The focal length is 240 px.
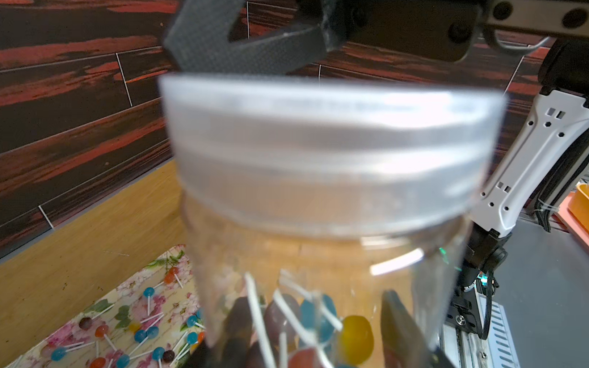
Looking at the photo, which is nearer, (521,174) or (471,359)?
(521,174)

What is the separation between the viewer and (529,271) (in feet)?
1.571

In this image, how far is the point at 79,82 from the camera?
1.588 feet

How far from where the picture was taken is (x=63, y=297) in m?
0.409

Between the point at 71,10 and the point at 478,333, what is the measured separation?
2.795 feet

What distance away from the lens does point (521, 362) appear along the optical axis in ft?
1.161

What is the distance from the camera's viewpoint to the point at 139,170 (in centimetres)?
65.1

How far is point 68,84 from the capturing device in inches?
18.55

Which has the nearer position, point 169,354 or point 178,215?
point 169,354

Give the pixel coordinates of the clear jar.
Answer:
[316, 275]

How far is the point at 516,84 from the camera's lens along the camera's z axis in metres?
0.511

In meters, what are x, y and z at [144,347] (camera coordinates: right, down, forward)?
(-0.204, 0.210, 0.357)

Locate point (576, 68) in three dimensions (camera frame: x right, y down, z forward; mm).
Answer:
(334, -129, 259)

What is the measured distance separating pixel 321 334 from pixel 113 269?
1.675ft

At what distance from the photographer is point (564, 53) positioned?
26.4 cm

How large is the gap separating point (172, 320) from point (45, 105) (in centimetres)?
41.0

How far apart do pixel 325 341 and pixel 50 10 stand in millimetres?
618

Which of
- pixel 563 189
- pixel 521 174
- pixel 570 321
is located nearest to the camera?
pixel 521 174
